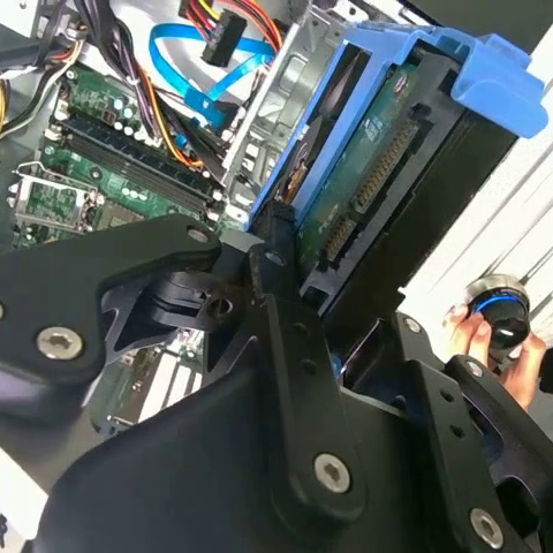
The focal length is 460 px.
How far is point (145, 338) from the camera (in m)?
0.10
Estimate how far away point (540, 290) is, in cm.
48.9
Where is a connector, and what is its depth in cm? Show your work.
Location: (227, 31)
Endpoints: (211, 33), (236, 45)
Size in the image = sqrt((236 - 211)^2 + (45 - 33)^2) = 28 px
Physical size: about 1.3 cm
Distance from the camera = focal length * physical size / size in the image = 460 * 1.3 / 28 = 21.4 cm
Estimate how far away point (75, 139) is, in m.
0.38
